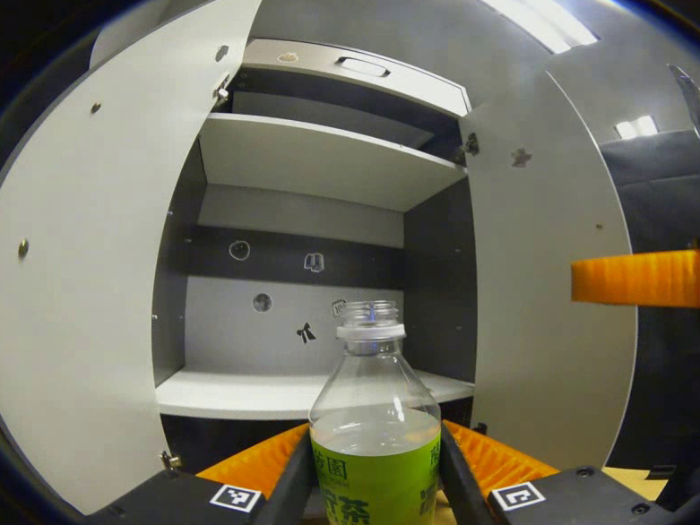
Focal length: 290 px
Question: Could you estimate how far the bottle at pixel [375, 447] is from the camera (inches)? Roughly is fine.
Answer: ~3 inches.

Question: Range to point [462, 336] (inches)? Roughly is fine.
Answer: ~18 inches.

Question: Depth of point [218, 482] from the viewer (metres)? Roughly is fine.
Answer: ~0.06 metres.

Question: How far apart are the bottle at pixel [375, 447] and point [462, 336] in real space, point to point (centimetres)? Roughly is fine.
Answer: ~43 centimetres.

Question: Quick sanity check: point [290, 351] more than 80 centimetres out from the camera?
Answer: No.

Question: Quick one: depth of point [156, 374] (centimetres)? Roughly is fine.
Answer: ~29 centimetres.

